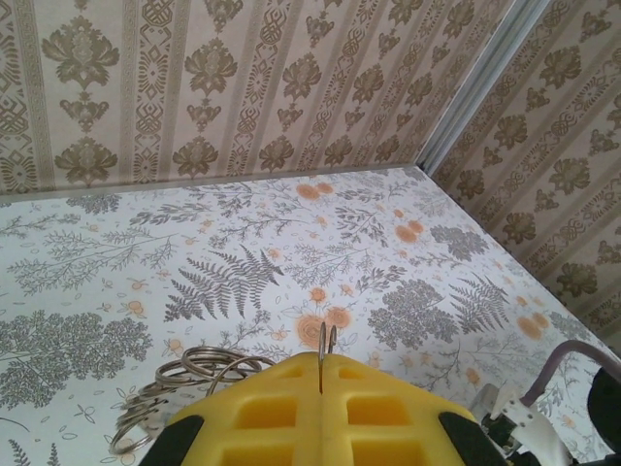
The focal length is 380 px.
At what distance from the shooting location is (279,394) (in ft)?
0.23

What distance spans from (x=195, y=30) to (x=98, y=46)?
10.5cm

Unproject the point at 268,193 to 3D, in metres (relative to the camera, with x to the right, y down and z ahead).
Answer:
(-0.071, -0.063, 0.595)

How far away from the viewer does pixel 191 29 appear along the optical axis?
42.9cm

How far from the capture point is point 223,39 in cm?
45.6

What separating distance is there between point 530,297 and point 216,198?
0.55m

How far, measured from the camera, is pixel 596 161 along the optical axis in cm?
65.4

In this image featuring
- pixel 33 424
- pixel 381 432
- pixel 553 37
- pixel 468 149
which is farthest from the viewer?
pixel 468 149

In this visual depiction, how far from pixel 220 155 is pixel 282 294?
0.25m

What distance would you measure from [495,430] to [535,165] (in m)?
0.60

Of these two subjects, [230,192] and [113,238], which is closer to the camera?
[113,238]

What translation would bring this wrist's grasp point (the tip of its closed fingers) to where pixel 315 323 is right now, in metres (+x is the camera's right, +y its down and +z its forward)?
(0.001, 0.072, 0.354)

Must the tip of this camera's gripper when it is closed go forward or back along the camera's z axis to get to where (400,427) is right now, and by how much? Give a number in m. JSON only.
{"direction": "back", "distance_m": 0.033}

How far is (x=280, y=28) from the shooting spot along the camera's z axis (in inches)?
19.09

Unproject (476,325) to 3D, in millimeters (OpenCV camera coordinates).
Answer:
(237, 134, 546)

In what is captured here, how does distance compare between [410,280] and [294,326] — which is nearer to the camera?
[294,326]

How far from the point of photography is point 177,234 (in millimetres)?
471

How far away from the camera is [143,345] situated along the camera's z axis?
359 mm

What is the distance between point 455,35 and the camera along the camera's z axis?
0.67 m

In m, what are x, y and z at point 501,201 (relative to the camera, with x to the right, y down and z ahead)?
(0.397, -0.068, 0.797)

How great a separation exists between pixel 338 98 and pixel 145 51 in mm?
311

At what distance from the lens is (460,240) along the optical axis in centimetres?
69.7

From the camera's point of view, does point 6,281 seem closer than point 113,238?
Yes

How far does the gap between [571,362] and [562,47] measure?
53.9cm

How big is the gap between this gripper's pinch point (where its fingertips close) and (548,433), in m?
0.30

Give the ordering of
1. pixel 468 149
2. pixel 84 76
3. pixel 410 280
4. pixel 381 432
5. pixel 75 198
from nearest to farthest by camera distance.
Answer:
1. pixel 381 432
2. pixel 84 76
3. pixel 75 198
4. pixel 410 280
5. pixel 468 149

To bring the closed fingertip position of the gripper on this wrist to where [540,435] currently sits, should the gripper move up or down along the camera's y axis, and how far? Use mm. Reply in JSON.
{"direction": "down", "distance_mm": 122}
